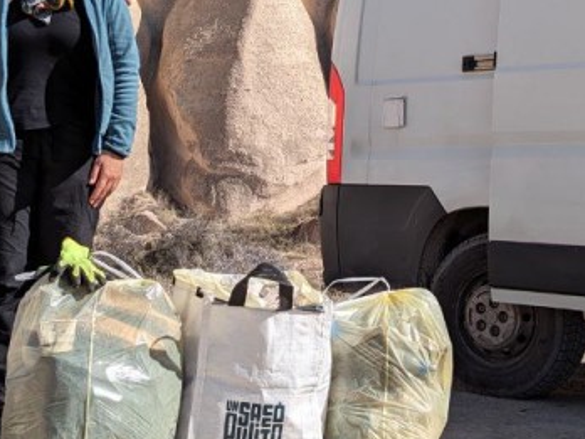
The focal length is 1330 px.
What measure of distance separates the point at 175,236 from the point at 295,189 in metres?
3.26

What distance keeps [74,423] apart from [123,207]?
12761 millimetres

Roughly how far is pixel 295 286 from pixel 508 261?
191 centimetres

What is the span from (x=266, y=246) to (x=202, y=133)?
2.31 meters

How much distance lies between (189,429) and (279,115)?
1357cm

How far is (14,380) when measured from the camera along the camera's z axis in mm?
4120

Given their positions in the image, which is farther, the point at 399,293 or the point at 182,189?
the point at 182,189

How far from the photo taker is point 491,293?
615cm

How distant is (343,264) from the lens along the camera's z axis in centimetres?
685

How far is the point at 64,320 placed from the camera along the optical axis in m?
4.08

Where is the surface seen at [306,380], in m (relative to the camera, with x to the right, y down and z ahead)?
(0.05, 0.51, 4.23)

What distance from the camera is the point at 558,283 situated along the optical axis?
582 cm

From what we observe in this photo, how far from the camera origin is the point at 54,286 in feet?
13.7

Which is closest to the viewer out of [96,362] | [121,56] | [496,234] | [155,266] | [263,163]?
[96,362]

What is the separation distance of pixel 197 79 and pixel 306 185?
6.68ft

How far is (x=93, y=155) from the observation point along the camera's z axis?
15.5 feet

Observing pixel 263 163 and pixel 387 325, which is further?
pixel 263 163

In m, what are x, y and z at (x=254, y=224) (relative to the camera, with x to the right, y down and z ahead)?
(-0.48, 0.06, 16.81)

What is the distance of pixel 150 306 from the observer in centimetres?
418

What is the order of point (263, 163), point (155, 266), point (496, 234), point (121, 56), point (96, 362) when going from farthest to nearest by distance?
point (263, 163)
point (155, 266)
point (496, 234)
point (121, 56)
point (96, 362)

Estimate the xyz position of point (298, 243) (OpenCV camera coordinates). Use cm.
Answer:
(7, 28, 1620)

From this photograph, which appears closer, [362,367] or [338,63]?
[362,367]

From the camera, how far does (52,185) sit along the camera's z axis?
15.3 ft
